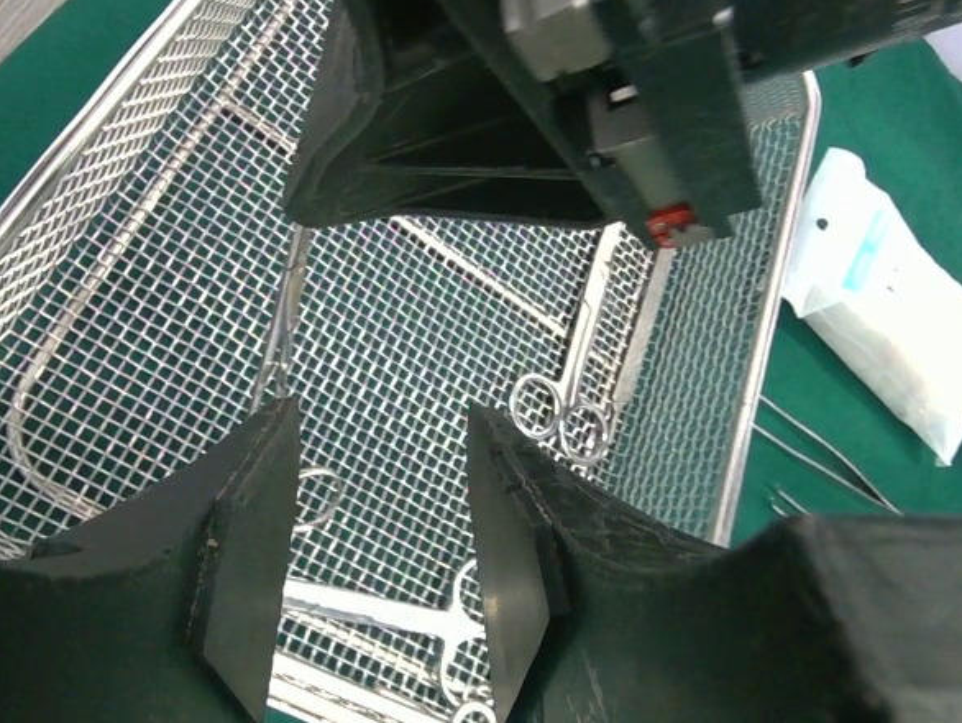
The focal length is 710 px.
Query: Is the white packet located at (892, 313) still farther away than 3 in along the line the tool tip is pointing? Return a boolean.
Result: true
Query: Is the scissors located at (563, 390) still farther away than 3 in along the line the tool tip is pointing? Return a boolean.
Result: true
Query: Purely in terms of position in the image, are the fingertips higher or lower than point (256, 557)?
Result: higher
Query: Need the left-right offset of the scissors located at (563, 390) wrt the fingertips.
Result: right by 3.0 in
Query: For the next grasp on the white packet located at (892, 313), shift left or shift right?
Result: right
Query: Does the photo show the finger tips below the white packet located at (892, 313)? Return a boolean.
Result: true
